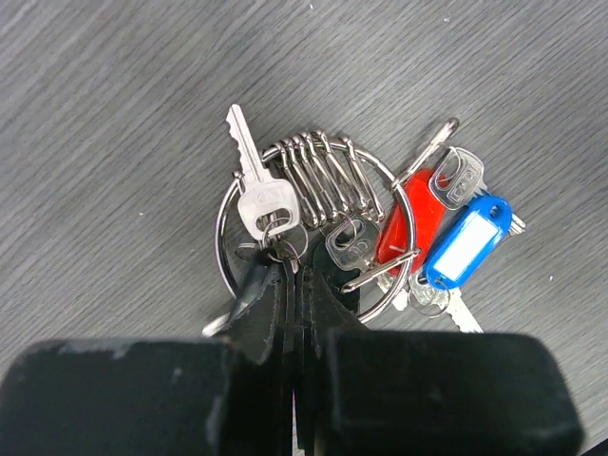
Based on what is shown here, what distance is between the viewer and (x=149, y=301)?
0.542 feet

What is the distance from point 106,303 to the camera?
0.164m

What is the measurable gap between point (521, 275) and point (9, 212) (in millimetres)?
227

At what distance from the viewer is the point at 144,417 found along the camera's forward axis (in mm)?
30

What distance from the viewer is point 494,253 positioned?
0.171 metres

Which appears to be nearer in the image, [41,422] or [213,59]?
[41,422]

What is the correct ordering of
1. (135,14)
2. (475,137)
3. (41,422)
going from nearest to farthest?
(41,422) < (135,14) < (475,137)

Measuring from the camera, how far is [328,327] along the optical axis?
84mm

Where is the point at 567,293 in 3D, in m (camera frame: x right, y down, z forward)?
(0.128, 0.031, 0.180)

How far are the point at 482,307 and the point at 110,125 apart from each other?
0.182m

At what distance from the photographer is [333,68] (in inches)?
5.75

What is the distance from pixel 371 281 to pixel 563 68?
11.9 centimetres

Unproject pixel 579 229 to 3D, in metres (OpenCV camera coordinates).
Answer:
(0.127, 0.000, 0.171)

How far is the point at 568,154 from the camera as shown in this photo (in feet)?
0.531

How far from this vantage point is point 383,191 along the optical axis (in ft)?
0.526

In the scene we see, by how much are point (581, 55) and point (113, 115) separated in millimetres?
190

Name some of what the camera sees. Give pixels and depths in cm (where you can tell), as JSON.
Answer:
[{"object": "bare silver key", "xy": [249, 161], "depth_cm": 14.5}, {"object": "keyring", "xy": [220, 226]}, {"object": "red tag", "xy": [427, 211], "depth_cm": 16.0}, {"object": "blue tag", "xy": [465, 244], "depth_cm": 16.3}]
